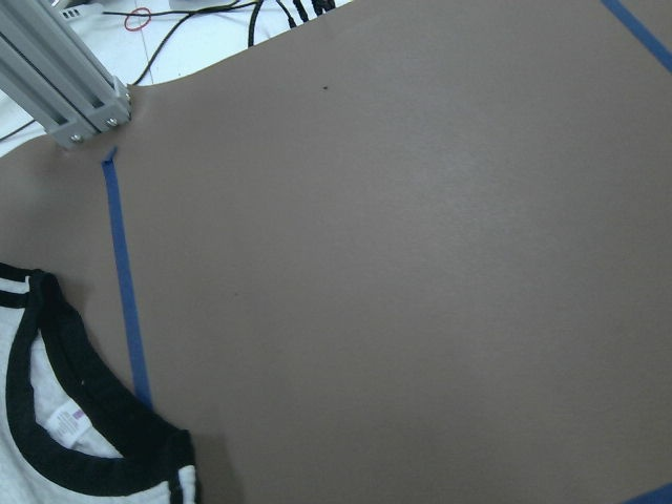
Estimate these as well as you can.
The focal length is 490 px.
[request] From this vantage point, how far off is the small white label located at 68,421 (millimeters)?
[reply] 303 mm
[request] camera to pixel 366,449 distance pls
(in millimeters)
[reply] 259 mm
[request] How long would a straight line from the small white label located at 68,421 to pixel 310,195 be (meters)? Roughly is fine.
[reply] 0.21 m
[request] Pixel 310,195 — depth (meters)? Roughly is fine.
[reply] 0.34 m
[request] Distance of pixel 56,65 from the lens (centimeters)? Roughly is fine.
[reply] 35 cm
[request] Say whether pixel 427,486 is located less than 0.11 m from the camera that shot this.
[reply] no
